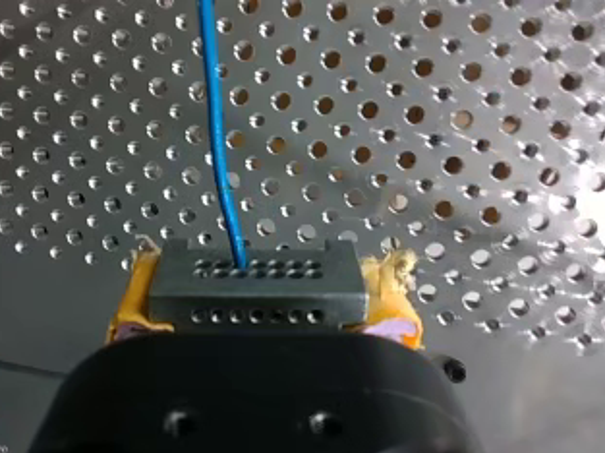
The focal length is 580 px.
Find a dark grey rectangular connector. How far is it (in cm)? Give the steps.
Position in the image: (298, 291)
Opposite edges: (151, 285), (362, 285)
Size in the image = 362 - 151 = 211 px
Physical size ≈ 4.1 cm
Distance = focal length · physical size / size in the image = 580 · 4.1 / 211 = 11.3 cm
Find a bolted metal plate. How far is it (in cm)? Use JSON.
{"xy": [445, 124], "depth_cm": 25.5}
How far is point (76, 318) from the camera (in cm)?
31.2
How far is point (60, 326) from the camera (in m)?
0.315
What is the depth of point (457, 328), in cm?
27.2
